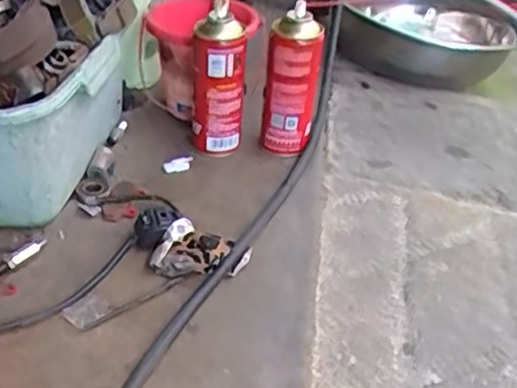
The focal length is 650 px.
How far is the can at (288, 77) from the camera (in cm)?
82.0
